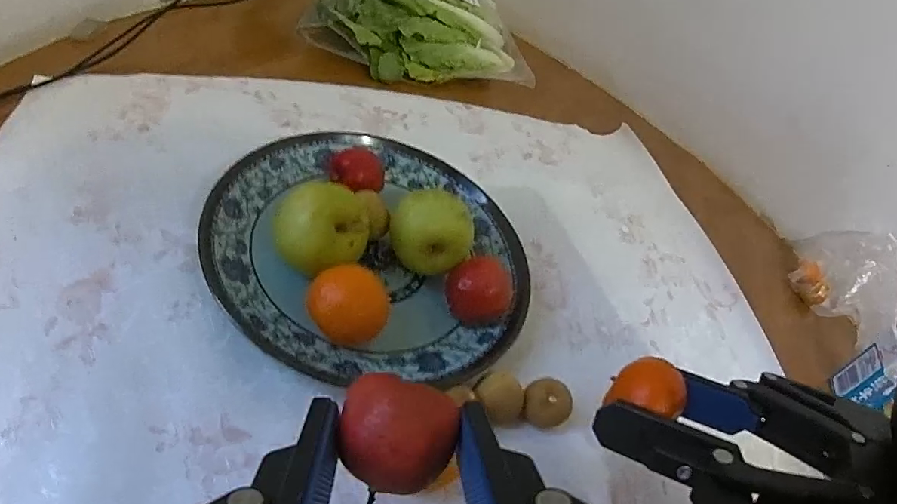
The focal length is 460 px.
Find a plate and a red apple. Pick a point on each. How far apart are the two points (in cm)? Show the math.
Plate: pixel (231, 210), depth ~ 22.9 cm
Red apple: pixel (399, 430), depth ~ 10.4 cm
Difference in the image plane ~ 11.4 cm
Depth difference = 22.9 - 10.4 = 12.5 cm
Straight-line distance = sqrt(difference in the image plane**2 + depth difference**2) = sqrt(11.4**2 + 12.5**2) = 16.9 cm
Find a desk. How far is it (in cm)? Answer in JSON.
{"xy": [35, 308], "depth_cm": 17.4}
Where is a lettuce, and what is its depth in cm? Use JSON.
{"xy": [420, 29], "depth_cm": 37.9}
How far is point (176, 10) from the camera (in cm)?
40.2
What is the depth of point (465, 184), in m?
0.285
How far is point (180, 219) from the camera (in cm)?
23.0
